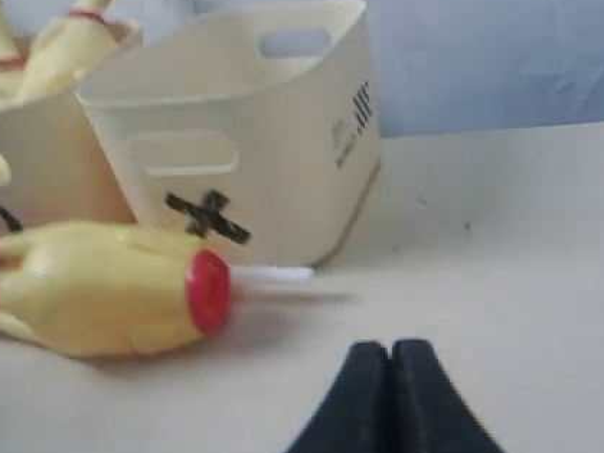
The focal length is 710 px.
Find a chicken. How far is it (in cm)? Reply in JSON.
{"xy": [80, 289], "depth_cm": 43.1}
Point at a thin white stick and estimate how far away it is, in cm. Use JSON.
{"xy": [242, 274], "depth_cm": 51.3}
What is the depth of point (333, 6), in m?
0.655
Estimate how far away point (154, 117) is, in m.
0.462
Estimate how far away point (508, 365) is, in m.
0.406
